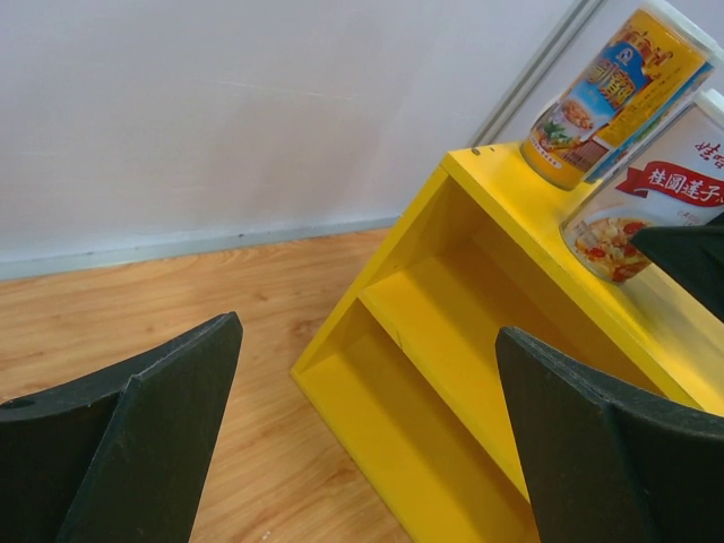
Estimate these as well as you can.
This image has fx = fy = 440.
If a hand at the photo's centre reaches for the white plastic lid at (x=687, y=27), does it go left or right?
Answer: right
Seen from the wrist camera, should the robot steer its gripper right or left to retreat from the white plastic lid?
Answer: left
